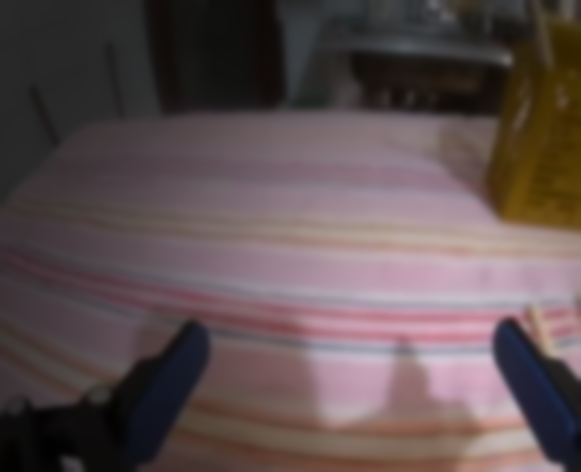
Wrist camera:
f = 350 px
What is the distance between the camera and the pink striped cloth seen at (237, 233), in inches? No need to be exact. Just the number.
10
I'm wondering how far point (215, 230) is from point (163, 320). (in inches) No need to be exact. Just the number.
3
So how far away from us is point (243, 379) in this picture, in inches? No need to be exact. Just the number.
6
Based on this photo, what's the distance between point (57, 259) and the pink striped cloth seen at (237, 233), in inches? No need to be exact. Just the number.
6
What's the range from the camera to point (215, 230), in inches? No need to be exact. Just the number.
10
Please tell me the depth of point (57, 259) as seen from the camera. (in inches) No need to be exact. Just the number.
9
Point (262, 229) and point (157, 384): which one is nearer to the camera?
point (157, 384)
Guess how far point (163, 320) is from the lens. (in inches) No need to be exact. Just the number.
8
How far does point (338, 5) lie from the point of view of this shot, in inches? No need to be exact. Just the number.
46
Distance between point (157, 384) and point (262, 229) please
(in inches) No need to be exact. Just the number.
7
